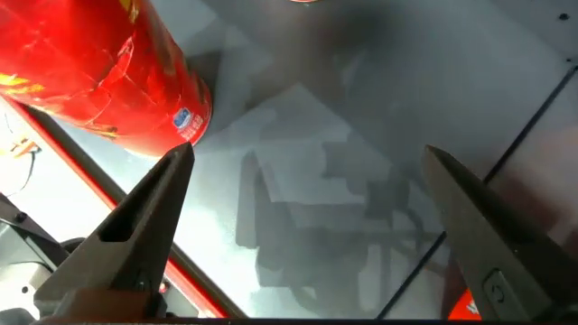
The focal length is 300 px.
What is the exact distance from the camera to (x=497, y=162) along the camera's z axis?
8.24 inches

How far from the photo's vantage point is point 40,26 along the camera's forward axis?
0.242 feet

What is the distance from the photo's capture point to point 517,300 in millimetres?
69

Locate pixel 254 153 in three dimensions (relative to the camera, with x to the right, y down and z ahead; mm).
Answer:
(-23, -7, 202)

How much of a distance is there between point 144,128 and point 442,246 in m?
0.195

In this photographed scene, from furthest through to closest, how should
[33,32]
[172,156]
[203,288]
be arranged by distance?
[203,288] > [172,156] > [33,32]

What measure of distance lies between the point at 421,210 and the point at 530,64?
0.148 metres

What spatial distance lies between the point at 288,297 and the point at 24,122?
0.703 ft

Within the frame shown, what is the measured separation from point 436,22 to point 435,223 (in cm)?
15.9

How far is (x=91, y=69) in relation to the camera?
0.304 feet

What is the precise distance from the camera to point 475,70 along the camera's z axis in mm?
223

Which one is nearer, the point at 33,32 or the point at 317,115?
the point at 33,32

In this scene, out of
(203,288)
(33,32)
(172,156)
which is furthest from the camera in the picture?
(203,288)

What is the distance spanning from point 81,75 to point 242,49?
5.66 inches

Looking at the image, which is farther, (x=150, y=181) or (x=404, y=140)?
(x=404, y=140)

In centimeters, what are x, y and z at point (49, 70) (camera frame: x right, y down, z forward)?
(-6.9, -2.7, 8.4)

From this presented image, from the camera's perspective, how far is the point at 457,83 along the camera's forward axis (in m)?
0.221

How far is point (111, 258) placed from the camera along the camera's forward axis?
0.068m

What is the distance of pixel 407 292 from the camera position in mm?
189

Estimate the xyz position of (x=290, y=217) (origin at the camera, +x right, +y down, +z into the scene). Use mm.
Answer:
(1, 36, 194)

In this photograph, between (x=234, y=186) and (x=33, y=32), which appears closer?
(x=33, y=32)

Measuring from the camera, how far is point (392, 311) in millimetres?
186

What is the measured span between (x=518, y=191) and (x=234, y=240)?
200mm
